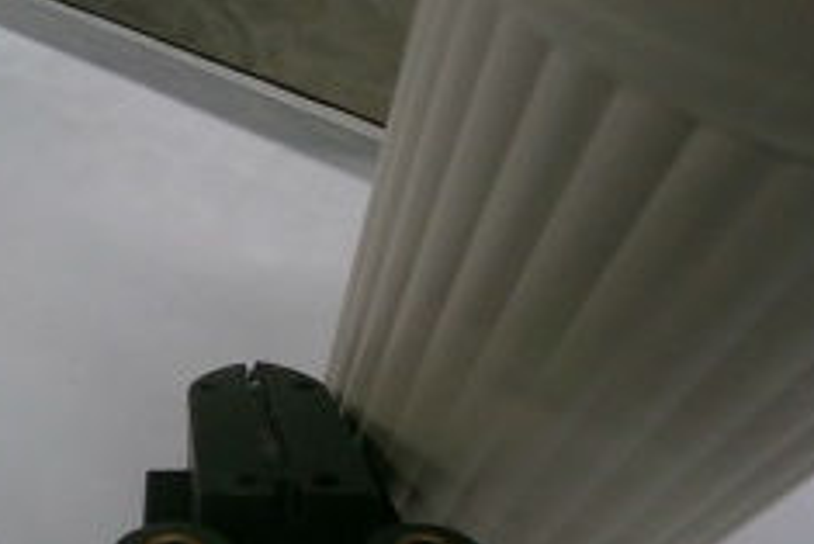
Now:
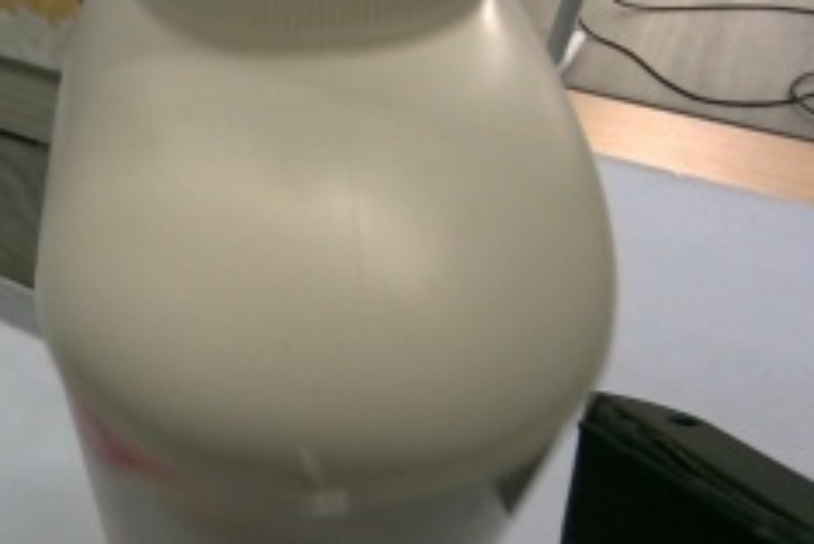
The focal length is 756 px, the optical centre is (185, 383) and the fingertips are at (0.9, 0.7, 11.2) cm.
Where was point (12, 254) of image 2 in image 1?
[188, 23]
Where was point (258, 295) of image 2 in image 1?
out of view
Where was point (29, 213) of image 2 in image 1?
out of view
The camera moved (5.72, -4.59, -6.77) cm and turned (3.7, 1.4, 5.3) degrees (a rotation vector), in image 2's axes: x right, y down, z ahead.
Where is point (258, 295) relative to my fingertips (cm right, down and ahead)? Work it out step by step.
In image 1: out of view, so can't triangulate
Estimated depth ~ 7.0 cm
Right of the camera = (x - centre x) * depth / focal length = (258 - 185) * 7.0 / 756 = 0.7 cm
Down from the camera = (y - centre y) * depth / focal length = (295 - 383) * 7.0 / 756 = -0.8 cm
From the fingertips = (right, down, depth) - fingertips = (0.7, -0.8, 7.0) - (0.9, 0.7, 11.2) = (-0.2, -1.5, -4.2) cm
Between the fingers? no
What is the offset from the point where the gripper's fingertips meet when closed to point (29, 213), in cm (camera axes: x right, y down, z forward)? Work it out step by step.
In image 1: out of view, so can't triangulate
Estimated depth ~ 27.2 cm
Right of the camera = (x - centre x) * depth / focal length = (29 - 185) * 27.2 / 756 = -5.6 cm
Down from the camera = (y - centre y) * depth / focal length = (213 - 383) * 27.2 / 756 = -6.1 cm
From the fingertips = (right, down, depth) - fingertips = (-5.6, -6.1, 27.2) - (0.9, 0.7, 11.2) = (-6.5, -6.8, 16.0) cm
Between the fingers? no
